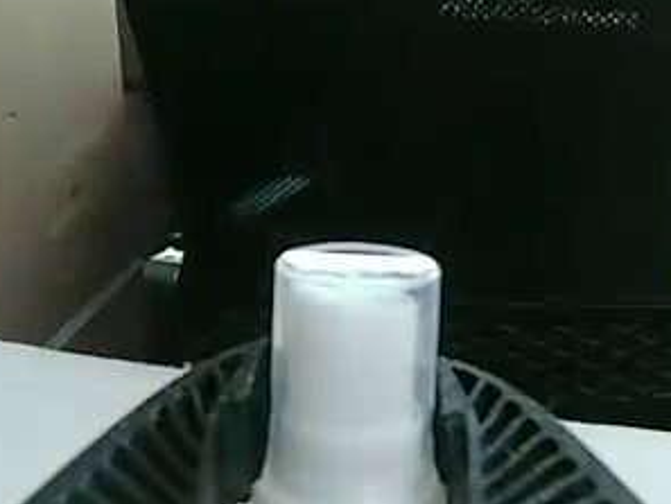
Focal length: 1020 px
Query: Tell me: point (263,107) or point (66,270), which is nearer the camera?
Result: Point (263,107).
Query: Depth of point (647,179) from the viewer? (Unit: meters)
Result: 0.573 metres.
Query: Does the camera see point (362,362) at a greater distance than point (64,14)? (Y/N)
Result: N.
